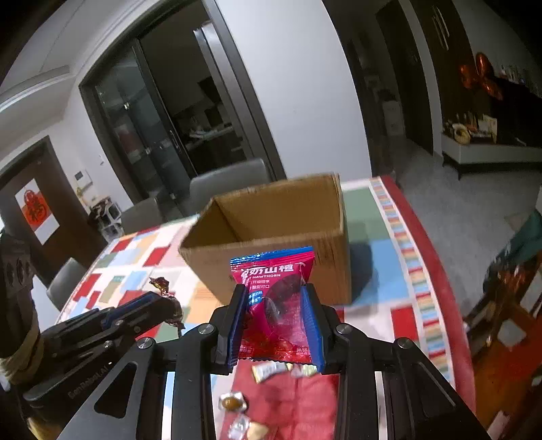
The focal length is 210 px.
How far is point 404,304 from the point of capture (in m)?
0.25

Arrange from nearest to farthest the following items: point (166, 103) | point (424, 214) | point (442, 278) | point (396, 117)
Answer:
point (442, 278)
point (424, 214)
point (396, 117)
point (166, 103)

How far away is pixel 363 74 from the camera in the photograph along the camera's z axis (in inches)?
97.57

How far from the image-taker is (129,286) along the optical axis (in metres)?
0.54

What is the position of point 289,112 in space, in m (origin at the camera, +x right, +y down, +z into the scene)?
(0.091, -0.740, 1.123)

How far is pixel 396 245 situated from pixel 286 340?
329 millimetres

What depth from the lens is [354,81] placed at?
37.52 inches

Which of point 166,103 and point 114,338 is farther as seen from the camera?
point 166,103

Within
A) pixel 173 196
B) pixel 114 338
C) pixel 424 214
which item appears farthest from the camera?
pixel 173 196

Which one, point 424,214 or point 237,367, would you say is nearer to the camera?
point 237,367

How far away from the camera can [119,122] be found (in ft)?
4.37

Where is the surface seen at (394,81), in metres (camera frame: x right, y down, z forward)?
(1.839, -2.312, 2.154)

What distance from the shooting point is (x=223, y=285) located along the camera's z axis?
12.33 inches

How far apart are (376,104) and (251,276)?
359.4cm

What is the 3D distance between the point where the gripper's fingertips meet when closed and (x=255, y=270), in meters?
0.02

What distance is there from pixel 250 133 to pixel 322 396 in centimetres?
156.9

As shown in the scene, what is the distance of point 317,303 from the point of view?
0.321 ft

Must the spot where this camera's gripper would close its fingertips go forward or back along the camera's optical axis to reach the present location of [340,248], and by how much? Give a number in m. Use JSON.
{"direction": "forward", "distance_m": 0.084}

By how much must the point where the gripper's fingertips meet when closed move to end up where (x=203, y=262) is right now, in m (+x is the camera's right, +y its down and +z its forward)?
(-0.101, 0.004, 0.153)

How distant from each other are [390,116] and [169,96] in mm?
3769

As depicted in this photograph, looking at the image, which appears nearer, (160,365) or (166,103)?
(160,365)

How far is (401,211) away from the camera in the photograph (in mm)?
402

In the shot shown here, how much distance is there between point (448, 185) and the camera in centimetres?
141.4

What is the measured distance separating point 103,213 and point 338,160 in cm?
227.0

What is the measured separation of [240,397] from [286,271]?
0.23 m

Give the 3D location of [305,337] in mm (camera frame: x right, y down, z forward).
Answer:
(17, 56, 102)

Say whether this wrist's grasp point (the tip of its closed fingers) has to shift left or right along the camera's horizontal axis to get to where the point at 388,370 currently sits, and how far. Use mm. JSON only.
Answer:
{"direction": "right", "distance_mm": 46}
